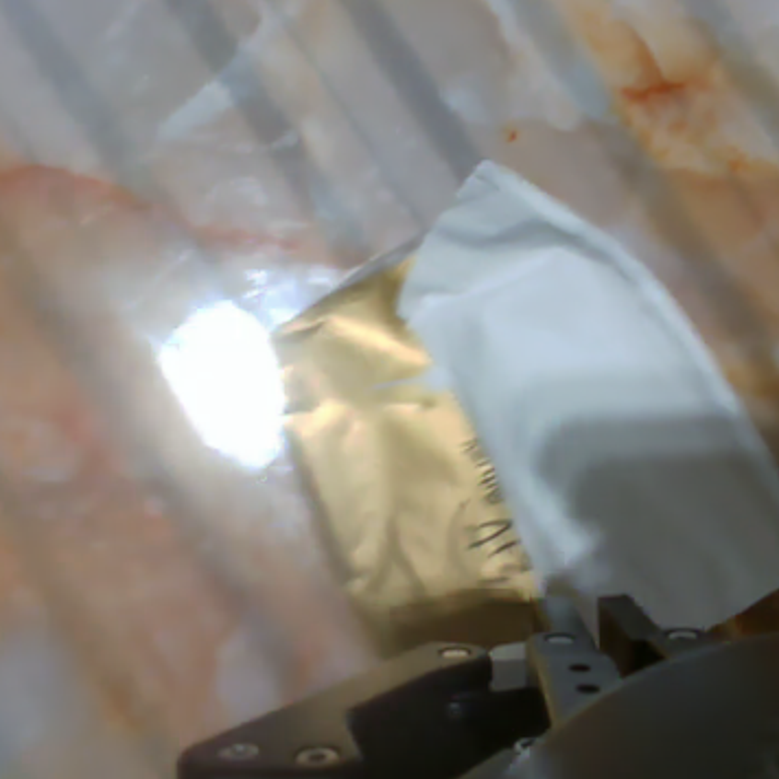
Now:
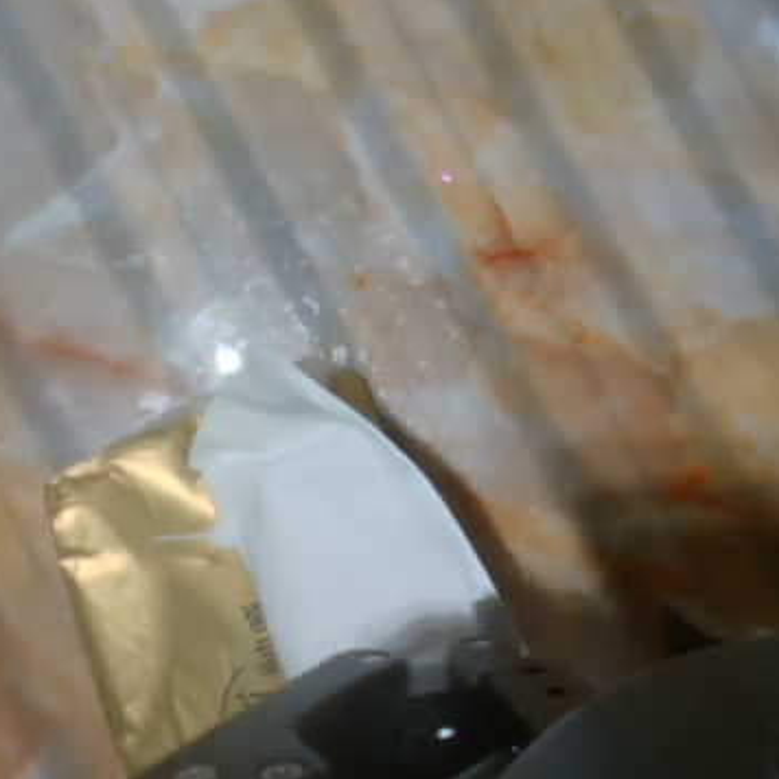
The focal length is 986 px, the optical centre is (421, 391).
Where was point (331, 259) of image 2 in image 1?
[479, 115]
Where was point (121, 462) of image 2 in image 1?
[333, 315]
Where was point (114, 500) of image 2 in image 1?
[329, 352]
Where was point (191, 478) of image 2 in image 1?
[398, 326]
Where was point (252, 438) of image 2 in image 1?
[461, 276]
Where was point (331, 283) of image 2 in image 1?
[481, 139]
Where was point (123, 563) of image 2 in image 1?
[341, 414]
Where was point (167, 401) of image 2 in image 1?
[336, 273]
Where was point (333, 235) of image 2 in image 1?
[478, 90]
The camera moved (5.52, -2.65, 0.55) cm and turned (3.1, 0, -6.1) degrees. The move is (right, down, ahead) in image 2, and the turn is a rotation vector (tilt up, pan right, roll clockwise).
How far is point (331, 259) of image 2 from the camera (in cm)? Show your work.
Match in image 1: (479, 115)
Lens distortion: small
Without the rotation = (479, 115) rotated by (-3.1, 0, 6.1) degrees = (504, 179)
Shift in x = 504 - 331 = 173 px
Pixels from centre = 504 - 421 = 83 px
Depth = (focal length × move right - pixels from centre × move ahead) / shift = (986 × 5.52 - 83 × 0.55) / 173 = (5442.72 - 45.65) / 173 = 5397.07 / 173 = 31.2 cm
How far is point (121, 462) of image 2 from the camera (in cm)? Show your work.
Match in image 1: (333, 315)
Lens distortion: small
Without the rotation = (333, 315) rotated by (-3.1, 0, 6.1) degrees = (339, 360)
Shift in x = 339 - 121 = 218 px
Pixels from centre = 339 - 421 = -82 px
Depth = (focal length × move right - pixels from centre × move ahead) / shift = (986 × 5.52 - (-82) × 0.55) / 218 = (5442.72 - (-45.1)) / 218 = 5487.82 / 218 = 25.2 cm
